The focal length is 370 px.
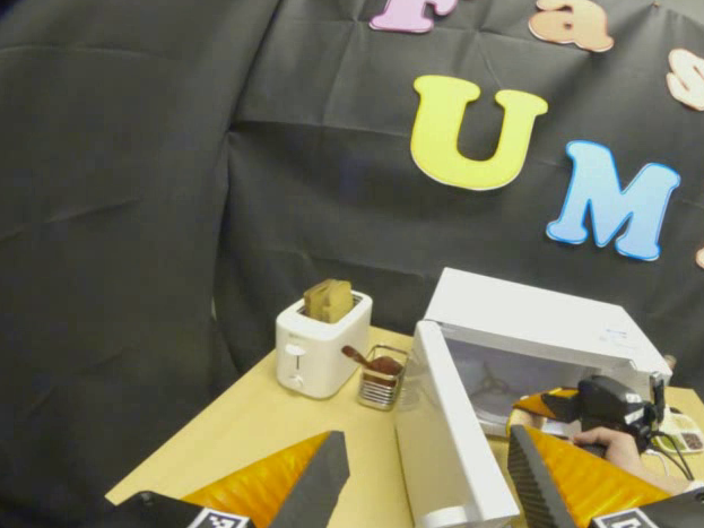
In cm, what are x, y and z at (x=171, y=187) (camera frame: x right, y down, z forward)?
(-46.8, -21.8, 81.9)

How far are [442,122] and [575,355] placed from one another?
2.353 ft

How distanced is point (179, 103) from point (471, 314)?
0.865 meters

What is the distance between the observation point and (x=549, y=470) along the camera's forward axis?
89 millimetres

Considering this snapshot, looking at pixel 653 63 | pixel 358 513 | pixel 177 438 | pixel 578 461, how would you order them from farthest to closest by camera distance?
pixel 653 63
pixel 177 438
pixel 358 513
pixel 578 461

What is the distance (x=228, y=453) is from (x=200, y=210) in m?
0.686

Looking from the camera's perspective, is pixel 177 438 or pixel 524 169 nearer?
pixel 177 438

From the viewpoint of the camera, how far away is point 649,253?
765 mm

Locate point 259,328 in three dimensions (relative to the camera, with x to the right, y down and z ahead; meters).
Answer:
(-0.294, 0.221, 1.085)

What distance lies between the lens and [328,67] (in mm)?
878

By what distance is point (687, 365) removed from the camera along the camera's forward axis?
745 mm

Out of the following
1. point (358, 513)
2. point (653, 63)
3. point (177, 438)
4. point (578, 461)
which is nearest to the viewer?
point (578, 461)

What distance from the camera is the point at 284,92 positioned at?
90.0 cm

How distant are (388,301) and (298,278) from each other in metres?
0.266

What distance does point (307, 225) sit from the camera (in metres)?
0.989

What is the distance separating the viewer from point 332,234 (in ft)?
3.229

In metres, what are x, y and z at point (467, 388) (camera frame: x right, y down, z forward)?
(0.229, 0.293, 0.675)

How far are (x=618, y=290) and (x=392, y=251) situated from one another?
0.670 m

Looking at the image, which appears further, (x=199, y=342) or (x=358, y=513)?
(x=199, y=342)

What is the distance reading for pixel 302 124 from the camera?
92.0cm

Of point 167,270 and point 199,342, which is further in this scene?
point 199,342

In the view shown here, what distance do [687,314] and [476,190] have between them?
805 mm

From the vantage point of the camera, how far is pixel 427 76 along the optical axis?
0.839 meters
